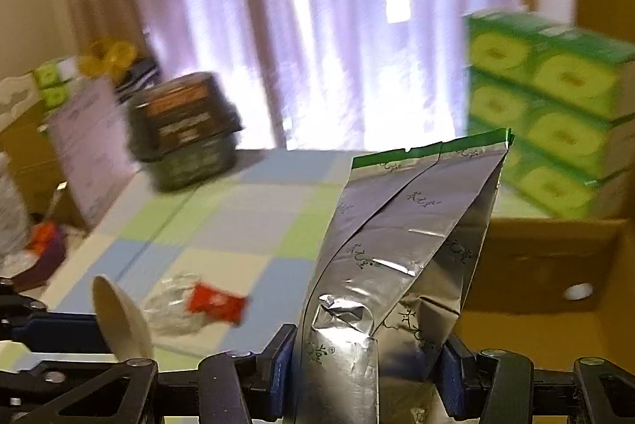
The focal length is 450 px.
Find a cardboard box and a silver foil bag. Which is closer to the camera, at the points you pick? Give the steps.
Cardboard box: pixel (594, 73), depth ≈ 44.9 cm
Silver foil bag: pixel (407, 228), depth ≈ 12.0 cm
Comparison: 12.0 < 44.9
Answer: silver foil bag
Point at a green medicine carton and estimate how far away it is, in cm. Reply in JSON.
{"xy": [598, 146], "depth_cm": 48.6}
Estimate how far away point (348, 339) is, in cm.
9.7
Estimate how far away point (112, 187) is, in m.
1.38
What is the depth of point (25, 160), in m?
1.08
